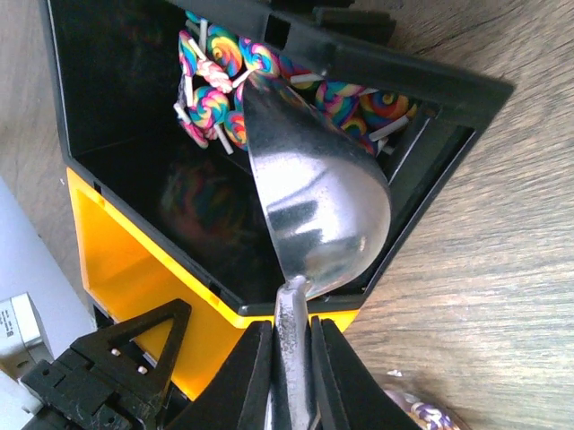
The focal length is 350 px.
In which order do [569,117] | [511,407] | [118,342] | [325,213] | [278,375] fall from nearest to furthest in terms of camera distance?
[278,375] < [325,213] < [569,117] < [511,407] < [118,342]

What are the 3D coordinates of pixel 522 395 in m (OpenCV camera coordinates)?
(0.123, 0.094, 0.180)

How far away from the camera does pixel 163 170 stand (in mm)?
195

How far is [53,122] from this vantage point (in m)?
0.367

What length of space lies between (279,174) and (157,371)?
0.171 metres

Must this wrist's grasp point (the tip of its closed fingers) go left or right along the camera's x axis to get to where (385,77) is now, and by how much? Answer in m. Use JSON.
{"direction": "right", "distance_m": 0.024}

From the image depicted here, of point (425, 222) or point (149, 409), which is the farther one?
point (149, 409)

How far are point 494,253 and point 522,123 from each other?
59 mm

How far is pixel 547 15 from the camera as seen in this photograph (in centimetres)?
11.6

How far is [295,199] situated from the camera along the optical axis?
102mm

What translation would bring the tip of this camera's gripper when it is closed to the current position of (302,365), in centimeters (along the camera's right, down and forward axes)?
(0.3, 0.1, -1.3)

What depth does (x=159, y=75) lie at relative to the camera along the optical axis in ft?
0.629

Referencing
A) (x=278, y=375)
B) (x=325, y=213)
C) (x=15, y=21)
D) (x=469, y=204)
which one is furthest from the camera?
(x=15, y=21)

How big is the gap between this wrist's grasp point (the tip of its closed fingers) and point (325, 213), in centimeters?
3.7

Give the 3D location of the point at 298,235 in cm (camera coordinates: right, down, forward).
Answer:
(0.4, 0.6, 10.2)

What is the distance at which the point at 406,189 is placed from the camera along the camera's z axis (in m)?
0.124

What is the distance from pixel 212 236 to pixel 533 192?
14.1cm

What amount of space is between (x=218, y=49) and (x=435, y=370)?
21.7 cm

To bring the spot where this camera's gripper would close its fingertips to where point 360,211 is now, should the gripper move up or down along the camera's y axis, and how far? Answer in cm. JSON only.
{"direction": "up", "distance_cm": 3.5}

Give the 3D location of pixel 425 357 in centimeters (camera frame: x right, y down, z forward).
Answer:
(8.4, 8.5, 20.7)

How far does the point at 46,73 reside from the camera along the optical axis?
333 mm

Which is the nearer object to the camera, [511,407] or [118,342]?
[511,407]

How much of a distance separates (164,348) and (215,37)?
19.0 centimetres

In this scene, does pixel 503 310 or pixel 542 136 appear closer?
pixel 542 136

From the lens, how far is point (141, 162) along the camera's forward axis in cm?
19.4

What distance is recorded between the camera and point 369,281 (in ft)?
0.498

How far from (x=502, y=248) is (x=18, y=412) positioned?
269mm
